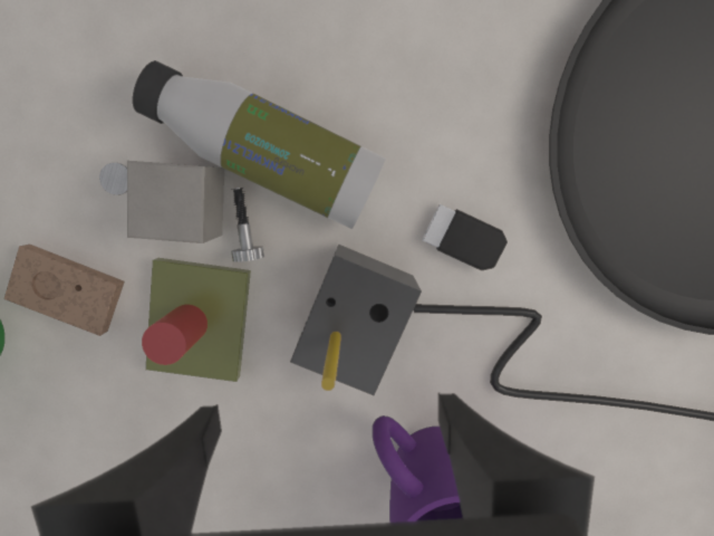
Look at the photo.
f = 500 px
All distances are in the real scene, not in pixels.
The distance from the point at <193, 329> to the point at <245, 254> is 52 mm.
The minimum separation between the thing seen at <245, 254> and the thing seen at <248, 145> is 9 mm.
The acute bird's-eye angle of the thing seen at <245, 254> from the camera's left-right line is 83 deg.
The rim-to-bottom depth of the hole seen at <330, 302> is 8 mm.
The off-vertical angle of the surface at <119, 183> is 90 deg.
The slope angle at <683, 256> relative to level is 0 deg.
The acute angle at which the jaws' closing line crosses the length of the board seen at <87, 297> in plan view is 25 deg.
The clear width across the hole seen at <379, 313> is 11 mm.
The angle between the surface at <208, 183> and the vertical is 2 deg.
